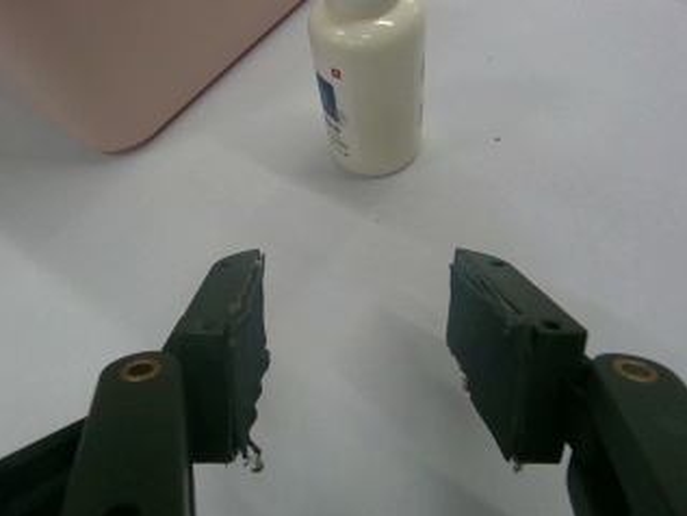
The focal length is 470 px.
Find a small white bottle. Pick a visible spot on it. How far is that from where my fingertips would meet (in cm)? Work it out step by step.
Where the fingertips would meet: at (355, 287), depth ≈ 11.2 cm
Small white bottle: at (369, 83), depth ≈ 12.4 cm
Ahead = object depth - fingertip depth = 12.4 - 11.2 = 1.2 cm
Right of the fingertips ≈ 0.5 cm
Down from the fingertips ≈ -5.3 cm
Total distance = √(ahead² + right² + down²) = √(1.2² + 0.5² + (-5.3)²) = 5.5 cm
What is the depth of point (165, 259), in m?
0.157
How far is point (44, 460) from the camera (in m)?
0.062
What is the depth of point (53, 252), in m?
0.166
